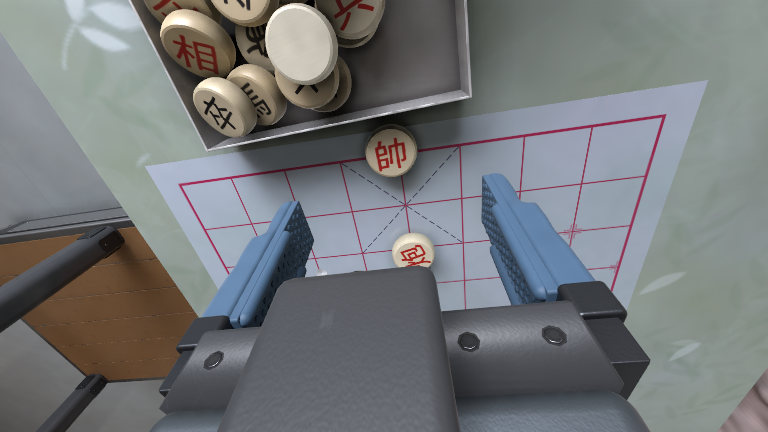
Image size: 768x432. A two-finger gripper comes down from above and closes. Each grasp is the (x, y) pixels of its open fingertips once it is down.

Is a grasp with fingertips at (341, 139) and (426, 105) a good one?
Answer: No

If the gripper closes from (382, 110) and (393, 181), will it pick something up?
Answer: No

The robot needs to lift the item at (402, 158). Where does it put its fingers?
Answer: [[353, 145], [428, 150]]

